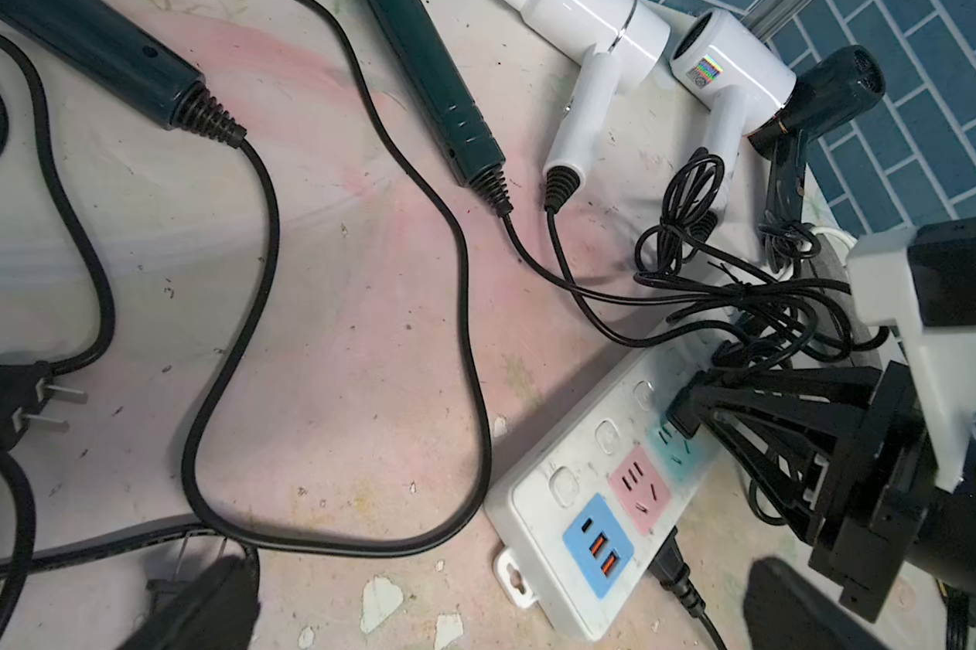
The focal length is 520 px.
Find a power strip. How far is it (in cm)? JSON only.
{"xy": [584, 507], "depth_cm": 26.3}
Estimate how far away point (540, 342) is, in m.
0.327
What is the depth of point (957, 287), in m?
0.175
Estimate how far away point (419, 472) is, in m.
0.257
